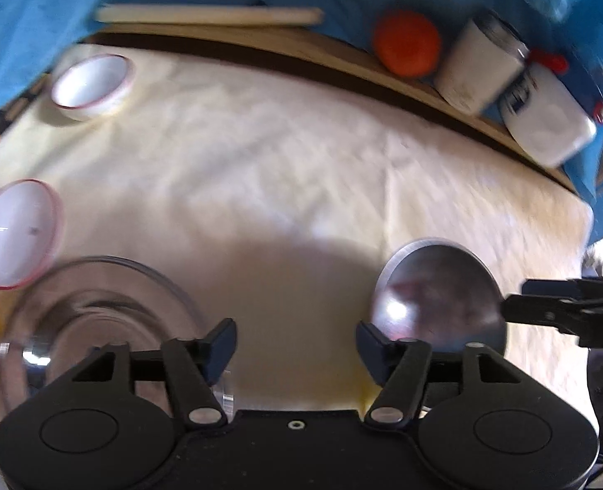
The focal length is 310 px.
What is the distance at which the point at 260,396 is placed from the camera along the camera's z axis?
0.187 meters

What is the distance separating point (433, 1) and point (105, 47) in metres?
0.356

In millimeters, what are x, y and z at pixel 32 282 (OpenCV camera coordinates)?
(-180, 24, 147)

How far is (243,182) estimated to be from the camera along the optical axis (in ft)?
0.817

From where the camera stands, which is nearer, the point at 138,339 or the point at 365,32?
the point at 138,339

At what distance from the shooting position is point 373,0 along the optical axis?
0.766 ft

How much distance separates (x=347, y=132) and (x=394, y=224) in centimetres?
10.7

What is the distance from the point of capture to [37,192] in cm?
17.7

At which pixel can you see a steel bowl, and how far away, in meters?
(437, 293), 0.185 meters

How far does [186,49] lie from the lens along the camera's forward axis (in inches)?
10.96

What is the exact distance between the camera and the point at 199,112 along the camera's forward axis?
10.57 inches

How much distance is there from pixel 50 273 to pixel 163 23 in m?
0.254

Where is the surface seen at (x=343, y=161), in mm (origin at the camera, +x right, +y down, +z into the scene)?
(39, -79, 283)

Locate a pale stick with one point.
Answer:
[209, 15]

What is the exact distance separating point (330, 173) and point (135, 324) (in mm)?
201

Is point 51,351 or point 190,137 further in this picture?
point 190,137

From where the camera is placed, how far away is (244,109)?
282mm

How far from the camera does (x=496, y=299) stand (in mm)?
196

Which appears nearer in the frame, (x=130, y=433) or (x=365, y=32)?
(x=130, y=433)

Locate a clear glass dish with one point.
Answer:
(98, 322)
